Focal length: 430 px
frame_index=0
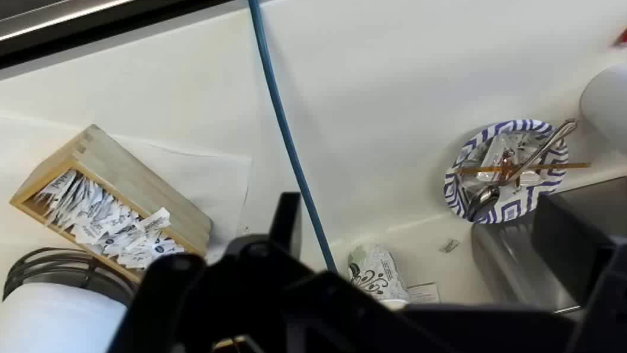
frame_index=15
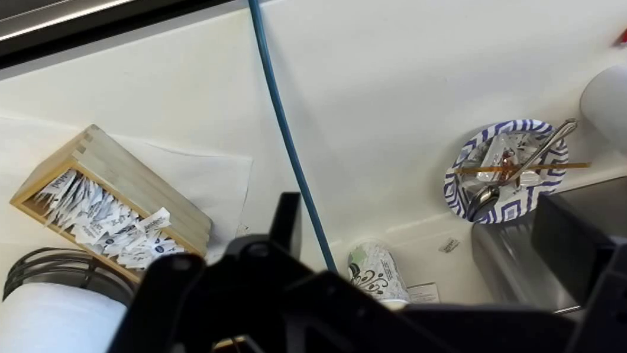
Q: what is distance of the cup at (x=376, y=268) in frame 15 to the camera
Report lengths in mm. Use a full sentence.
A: Relative to the camera, the cup at (x=376, y=268) in frame 15 sits at a depth of 548 mm.
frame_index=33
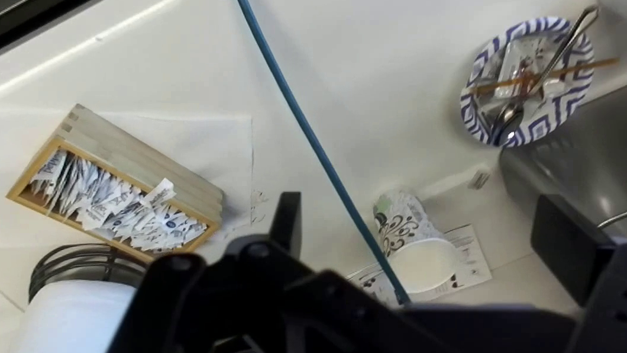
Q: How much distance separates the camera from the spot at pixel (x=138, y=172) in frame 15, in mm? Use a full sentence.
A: From where the picture was taken, the spot at pixel (x=138, y=172) in frame 15 is about 482 mm away.
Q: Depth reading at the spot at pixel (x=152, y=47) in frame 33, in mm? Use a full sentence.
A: From the lens, the spot at pixel (x=152, y=47) in frame 33 is about 413 mm away.
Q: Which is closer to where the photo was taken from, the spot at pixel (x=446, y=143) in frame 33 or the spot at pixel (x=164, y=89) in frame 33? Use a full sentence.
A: Looking at the spot at pixel (x=446, y=143) in frame 33 and the spot at pixel (x=164, y=89) in frame 33, what sits nearer the lens is the spot at pixel (x=164, y=89) in frame 33.
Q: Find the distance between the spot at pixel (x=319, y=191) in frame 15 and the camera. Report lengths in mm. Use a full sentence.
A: Measured from the camera, the spot at pixel (x=319, y=191) in frame 15 is 541 mm away.
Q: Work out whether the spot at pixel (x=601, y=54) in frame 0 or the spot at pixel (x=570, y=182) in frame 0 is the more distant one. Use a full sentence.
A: Of the spot at pixel (x=601, y=54) in frame 0 and the spot at pixel (x=570, y=182) in frame 0, the one farther from the camera is the spot at pixel (x=570, y=182) in frame 0.
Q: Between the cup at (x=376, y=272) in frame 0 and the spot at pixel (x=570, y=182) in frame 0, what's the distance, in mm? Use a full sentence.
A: The distance of the cup at (x=376, y=272) in frame 0 from the spot at pixel (x=570, y=182) in frame 0 is about 290 mm.
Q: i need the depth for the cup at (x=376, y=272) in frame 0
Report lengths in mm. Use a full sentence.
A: The cup at (x=376, y=272) in frame 0 appears at a camera distance of 544 mm.
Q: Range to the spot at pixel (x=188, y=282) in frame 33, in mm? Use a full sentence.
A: The depth of the spot at pixel (x=188, y=282) in frame 33 is 103 mm.
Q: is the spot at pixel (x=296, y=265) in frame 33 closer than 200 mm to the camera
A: Yes.
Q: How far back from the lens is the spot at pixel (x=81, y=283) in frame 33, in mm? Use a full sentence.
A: The distance between the lens and the spot at pixel (x=81, y=283) in frame 33 is 513 mm.
